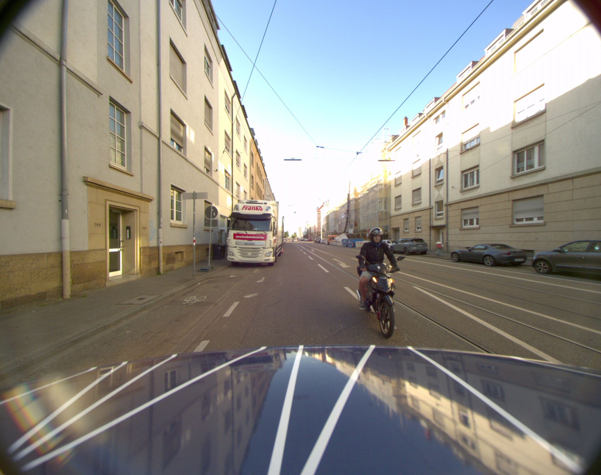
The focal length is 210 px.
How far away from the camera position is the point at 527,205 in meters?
13.3

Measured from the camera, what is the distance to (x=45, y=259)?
4601mm

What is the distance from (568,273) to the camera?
8.34 m

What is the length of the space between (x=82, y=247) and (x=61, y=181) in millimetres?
1645

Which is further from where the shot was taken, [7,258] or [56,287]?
[56,287]

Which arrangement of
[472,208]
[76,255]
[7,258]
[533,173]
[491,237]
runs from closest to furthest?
[7,258] < [76,255] < [533,173] < [491,237] < [472,208]

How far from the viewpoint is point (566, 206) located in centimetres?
1122

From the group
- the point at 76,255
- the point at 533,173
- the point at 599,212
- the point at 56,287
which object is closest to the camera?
the point at 56,287

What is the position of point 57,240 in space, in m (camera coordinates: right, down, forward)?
(-5.49, 0.01, 4.75)

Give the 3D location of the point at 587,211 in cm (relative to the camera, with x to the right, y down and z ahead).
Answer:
(1413, -139, 1043)

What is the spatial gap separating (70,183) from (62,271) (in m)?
2.12

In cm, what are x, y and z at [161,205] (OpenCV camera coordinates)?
(-581, -143, 877)

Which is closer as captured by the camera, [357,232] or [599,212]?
[599,212]

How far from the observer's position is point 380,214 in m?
32.1

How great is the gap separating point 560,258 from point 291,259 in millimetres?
14230

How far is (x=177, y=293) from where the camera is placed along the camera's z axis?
6.25m

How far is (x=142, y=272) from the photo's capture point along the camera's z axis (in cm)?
758

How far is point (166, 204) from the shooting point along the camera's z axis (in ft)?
29.8

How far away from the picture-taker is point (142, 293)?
238 inches

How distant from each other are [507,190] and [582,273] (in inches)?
331

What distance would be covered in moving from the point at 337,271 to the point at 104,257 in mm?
8550

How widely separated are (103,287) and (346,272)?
8653 mm

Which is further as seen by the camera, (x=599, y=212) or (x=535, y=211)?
(x=535, y=211)
